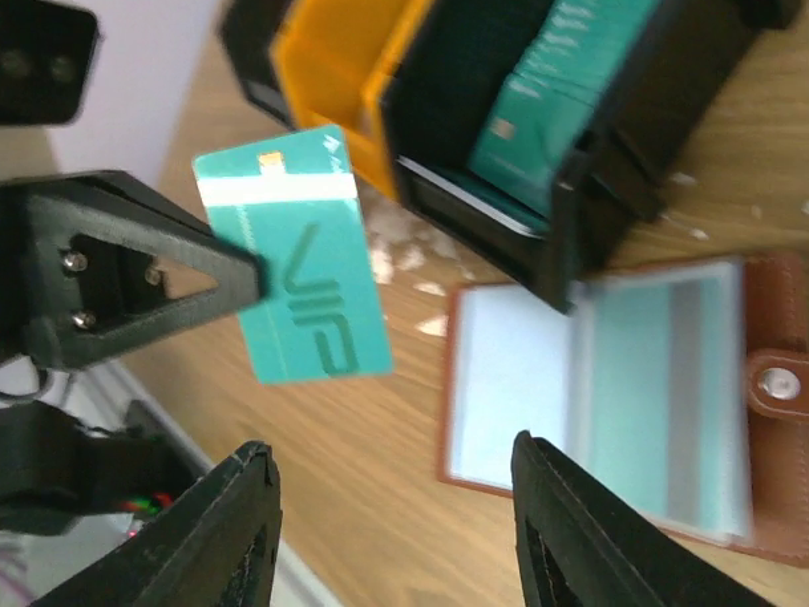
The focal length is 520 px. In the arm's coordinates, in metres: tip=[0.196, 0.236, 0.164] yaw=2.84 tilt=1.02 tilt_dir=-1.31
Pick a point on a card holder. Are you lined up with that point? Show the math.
Card holder: at (780, 380)
Going straight down, the gripper lands at: (636, 471)
Error right in the image ≈ 0.051 m
Error up in the image ≈ 0.025 m
Image right, in the arm's axes = (cos(yaw), sin(yaw)) = (cos(2.84), sin(2.84)) = (-0.955, 0.297)
Image up, in the arm's axes = (-sin(yaw), cos(yaw)) = (-0.297, -0.955)
Move = error right · image right + error up · image up = 0.051 · (-0.955, 0.297) + 0.025 · (-0.297, -0.955) = (-0.056, -0.009) m
New position = tip + move = (0.196, 0.236) + (-0.056, -0.009) = (0.140, 0.227) m
Length of the move = √((-0.056)² + (-0.009)²) = 0.057 m
Lined up (within 0.02 m)? 0.057 ≥ 0.02, so no
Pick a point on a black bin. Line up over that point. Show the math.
Black bin: at (490, 12)
Going straight down, the gripper lands at: (636, 471)
Error right in the image ≈ -0.024 m
Error up in the image ≈ 0.213 m
Image right, in the arm's axes = (cos(yaw), sin(yaw)) = (cos(2.84), sin(2.84)) = (-0.955, 0.297)
Image up, in the arm's axes = (-sin(yaw), cos(yaw)) = (-0.297, -0.955)
Move = error right · image right + error up · image up = -0.024 · (-0.955, 0.297) + 0.213 · (-0.297, -0.955) = (-0.040, -0.211) m
New position = tip + move = (0.196, 0.236) + (-0.040, -0.211) = (0.156, 0.025) m
Length of the move = √((-0.040)² + (-0.211)²) = 0.215 m
Lined up before moving (within 0.02 m)? 0.215 ≥ 0.02, so no
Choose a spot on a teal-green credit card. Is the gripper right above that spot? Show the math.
Teal-green credit card: at (278, 195)
Going straight down, the gripper lands at: (636, 471)
Error right in the image ≈ -0.062 m
Error up in the image ≈ 0.086 m
Image right, in the arm's axes = (cos(yaw), sin(yaw)) = (cos(2.84), sin(2.84)) = (-0.955, 0.297)
Image up, in the arm's axes = (-sin(yaw), cos(yaw)) = (-0.297, -0.955)
Move = error right · image right + error up · image up = -0.062 · (-0.955, 0.297) + 0.086 · (-0.297, -0.955) = (0.034, -0.101) m
New position = tip + move = (0.196, 0.236) + (0.034, -0.101) = (0.230, 0.135) m
Length of the move = √(0.034² + (-0.101)²) = 0.107 m
Lined up (within 0.02 m)? 0.107 ≥ 0.02, so no
